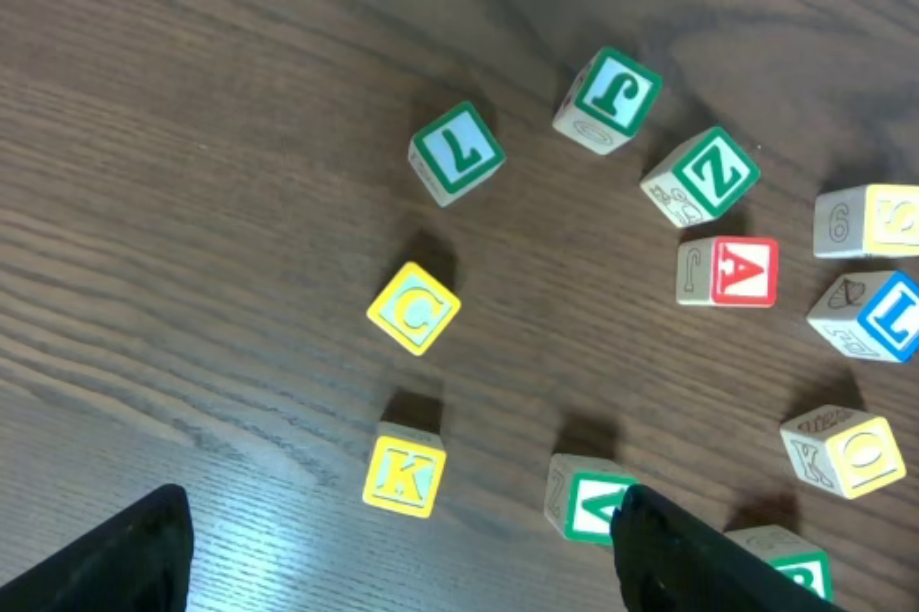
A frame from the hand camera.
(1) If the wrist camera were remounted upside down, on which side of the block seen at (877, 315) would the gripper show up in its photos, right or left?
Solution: right
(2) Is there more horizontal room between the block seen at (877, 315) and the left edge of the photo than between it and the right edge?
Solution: yes
